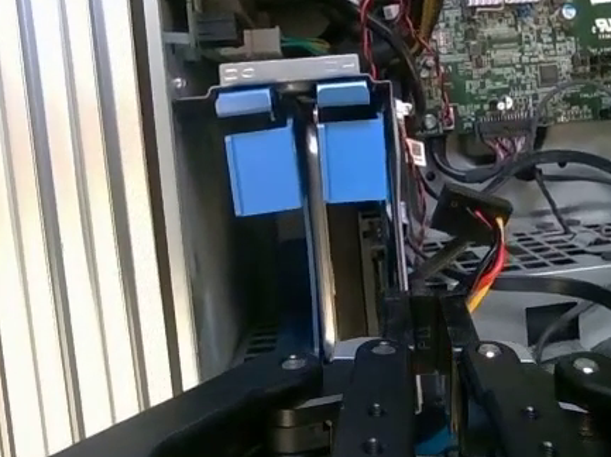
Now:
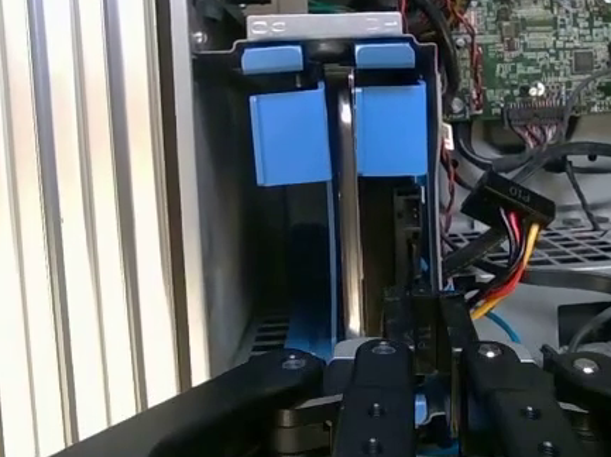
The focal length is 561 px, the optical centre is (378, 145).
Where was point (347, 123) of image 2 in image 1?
[315, 153]
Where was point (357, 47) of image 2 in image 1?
[319, 87]
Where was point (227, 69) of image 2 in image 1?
[205, 110]
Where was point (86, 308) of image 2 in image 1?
[89, 327]
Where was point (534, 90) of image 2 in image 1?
[502, 104]
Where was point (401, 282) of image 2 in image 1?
[370, 295]
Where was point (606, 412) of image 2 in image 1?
on the gripper
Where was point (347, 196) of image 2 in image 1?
[318, 219]
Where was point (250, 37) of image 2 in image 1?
[223, 83]
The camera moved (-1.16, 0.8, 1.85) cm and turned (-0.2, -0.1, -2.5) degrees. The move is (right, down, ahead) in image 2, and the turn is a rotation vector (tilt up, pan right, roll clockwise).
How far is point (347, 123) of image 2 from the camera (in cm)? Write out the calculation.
In image 1: (315, 153)
Lens distortion: small
Without the rotation = (315, 153) rotated by (0.2, 0.1, 2.5) degrees = (316, 148)
Parallax in x = 316 - 347 = -31 px
Pixels from centre = 316 - 378 = -62 px
Depth = (focal length * move right - pixels from centre * move ahead) / parallax = (561 * (-1.16) - (-62) * 1.85) / (-31) = (-650.76 - (-114.7)) / (-31) = -536.06 / (-31) = 17.3 cm
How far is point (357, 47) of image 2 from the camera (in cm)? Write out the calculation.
In image 1: (319, 87)
Lens distortion: small
Without the rotation = (319, 87) rotated by (0.2, 0.1, 2.5) degrees = (323, 83)
Parallax in y = 83 - 47 = 36 px
Pixels from centre = 83 - 145 = -62 px
Depth = (focal length * move down - pixels from centre * move ahead) / parallax = (561 * 0.8 - (-62) * 1.85) / 36 = (448.8 - (-114.7)) / 36 = 563.5 / 36 = 15.7 cm
